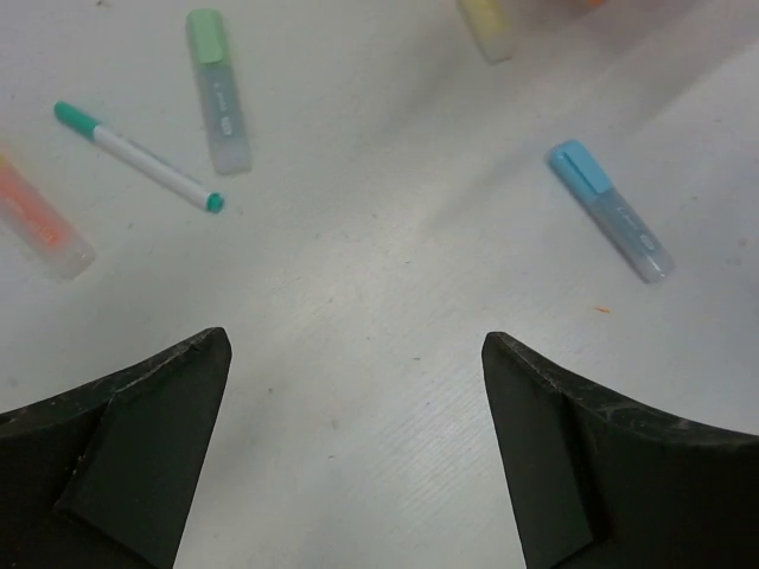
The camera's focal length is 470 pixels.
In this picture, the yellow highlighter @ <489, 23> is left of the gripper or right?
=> right
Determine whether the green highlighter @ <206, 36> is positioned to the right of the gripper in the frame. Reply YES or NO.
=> NO
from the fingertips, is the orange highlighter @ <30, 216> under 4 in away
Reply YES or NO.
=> NO
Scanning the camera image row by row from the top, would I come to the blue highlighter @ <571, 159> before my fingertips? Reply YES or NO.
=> YES
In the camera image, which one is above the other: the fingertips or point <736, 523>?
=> the fingertips
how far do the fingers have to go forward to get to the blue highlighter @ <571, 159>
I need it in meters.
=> around 0.196 m
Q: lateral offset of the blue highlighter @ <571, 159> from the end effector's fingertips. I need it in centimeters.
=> right by 14.5 cm
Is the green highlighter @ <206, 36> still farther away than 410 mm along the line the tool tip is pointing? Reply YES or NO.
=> NO
